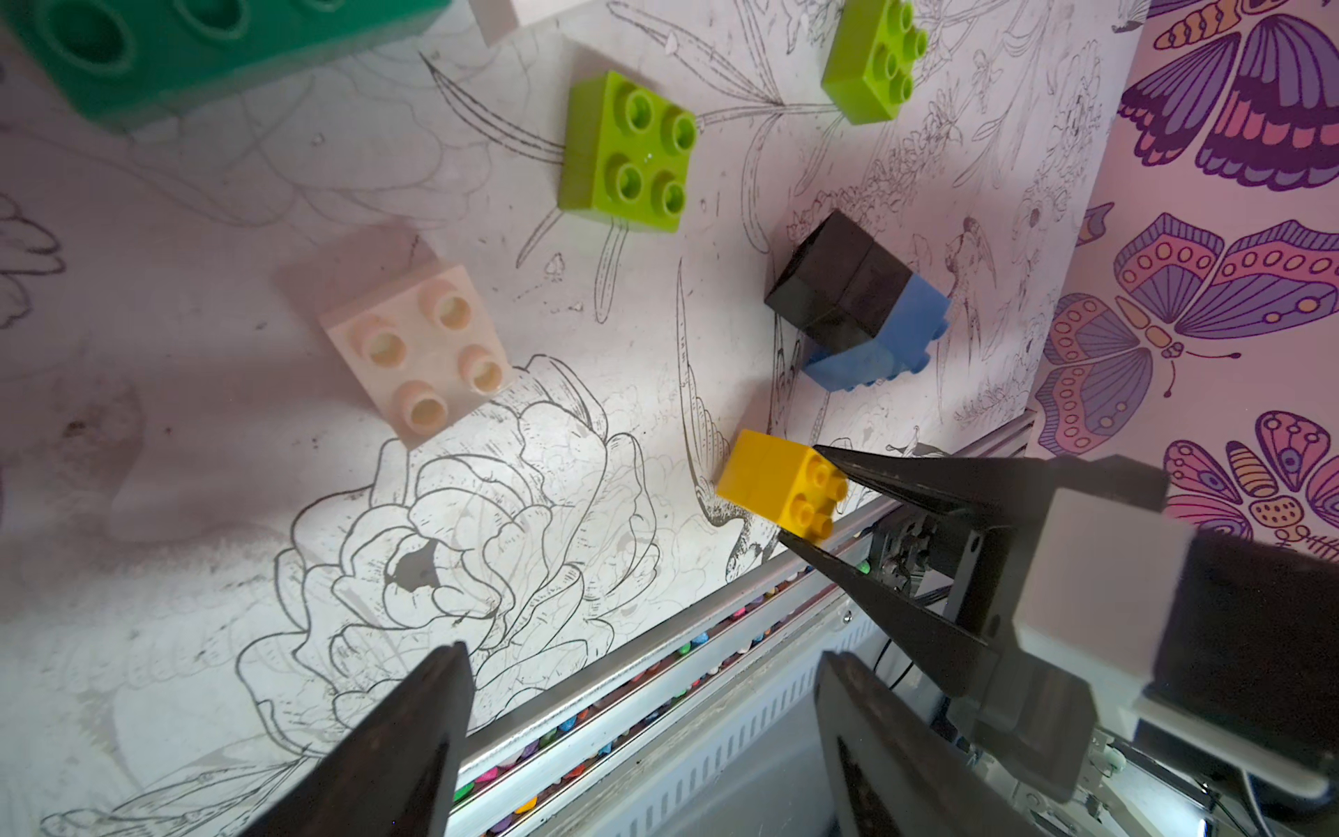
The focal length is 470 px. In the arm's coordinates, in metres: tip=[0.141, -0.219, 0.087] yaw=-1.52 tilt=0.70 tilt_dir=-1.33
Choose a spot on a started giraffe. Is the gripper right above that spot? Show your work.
Started giraffe: pixel (855, 304)
Spot straight below the gripper: (494, 509)
Offset right in the image ≈ 0.131 m
Offset up in the image ≈ 0.054 m
Image right, in the arm's axes = (cos(yaw), sin(yaw)) = (cos(-1.52), sin(-1.52)) = (0.051, -0.999)
Image up, in the arm's axes = (-sin(yaw), cos(yaw)) = (0.999, 0.051)
Move = offset right * image right + offset up * image up = 0.131 * (0.051, -0.999) + 0.054 * (0.999, 0.051) = (0.061, -0.128) m
Target = tip + move = (0.141, -0.219) + (0.061, -0.128) = (0.202, -0.347) m
Distance to move = sqrt(0.061^2 + (-0.128)^2) = 0.142 m
Lined up (within 0.02 m)? 0.142 >= 0.02, so no
